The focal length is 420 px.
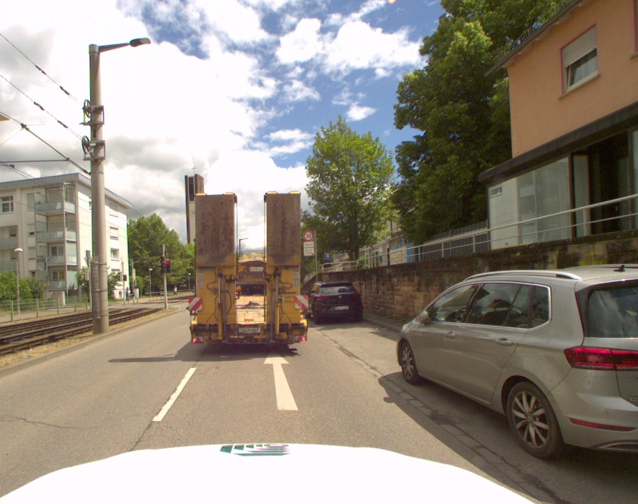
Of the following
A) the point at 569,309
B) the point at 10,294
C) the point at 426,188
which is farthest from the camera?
the point at 10,294

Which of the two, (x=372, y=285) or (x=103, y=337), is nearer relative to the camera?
(x=103, y=337)

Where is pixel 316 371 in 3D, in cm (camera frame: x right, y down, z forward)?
(-11, 202, 713)

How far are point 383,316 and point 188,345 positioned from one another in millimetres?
7958

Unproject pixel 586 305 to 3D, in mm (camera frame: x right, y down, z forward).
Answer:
(2001, 428, 3625)

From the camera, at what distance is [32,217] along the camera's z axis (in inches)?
1699

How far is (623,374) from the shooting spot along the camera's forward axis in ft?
11.1

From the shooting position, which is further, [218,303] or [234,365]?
[218,303]

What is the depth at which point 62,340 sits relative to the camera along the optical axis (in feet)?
40.3

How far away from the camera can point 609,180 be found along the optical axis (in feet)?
38.0

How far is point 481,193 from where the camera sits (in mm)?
17190

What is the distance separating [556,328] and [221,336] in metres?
6.39

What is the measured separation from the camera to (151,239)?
68.1 m

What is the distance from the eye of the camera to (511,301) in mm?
4394

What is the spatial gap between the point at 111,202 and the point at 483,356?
53.4m

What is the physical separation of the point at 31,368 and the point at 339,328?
9119 millimetres

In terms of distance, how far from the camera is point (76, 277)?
40015 mm

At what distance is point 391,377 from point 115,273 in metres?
43.1

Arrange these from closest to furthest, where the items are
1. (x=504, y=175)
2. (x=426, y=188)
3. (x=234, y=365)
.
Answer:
(x=234, y=365) < (x=504, y=175) < (x=426, y=188)

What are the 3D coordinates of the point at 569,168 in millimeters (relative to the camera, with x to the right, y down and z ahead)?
(5993, -1986, 11827)

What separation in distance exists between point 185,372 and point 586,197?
1053 centimetres

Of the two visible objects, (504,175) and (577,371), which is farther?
(504,175)

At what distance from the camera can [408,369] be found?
6489 millimetres
